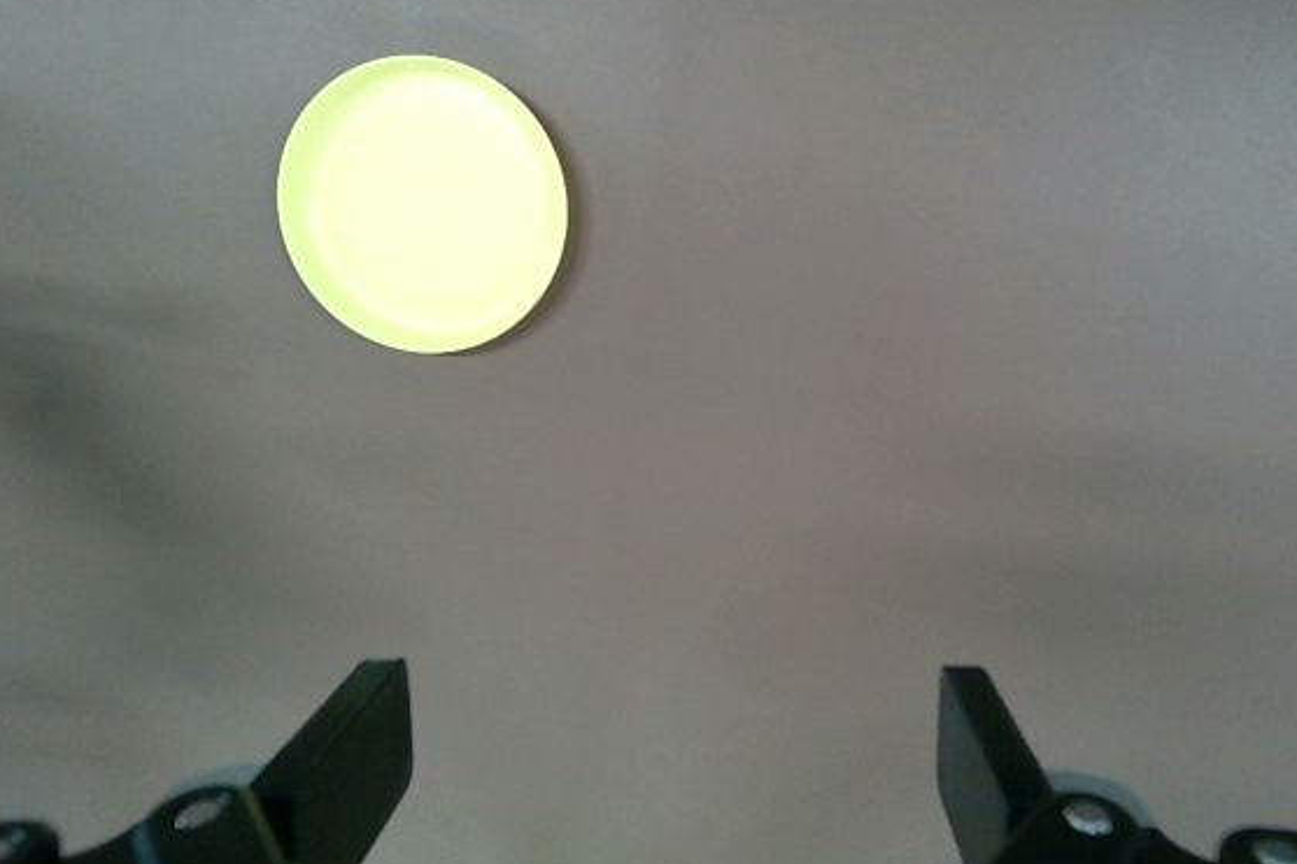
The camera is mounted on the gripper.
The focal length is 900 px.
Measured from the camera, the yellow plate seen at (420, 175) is 22.7 inches away.
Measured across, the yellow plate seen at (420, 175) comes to 7.3 inches.
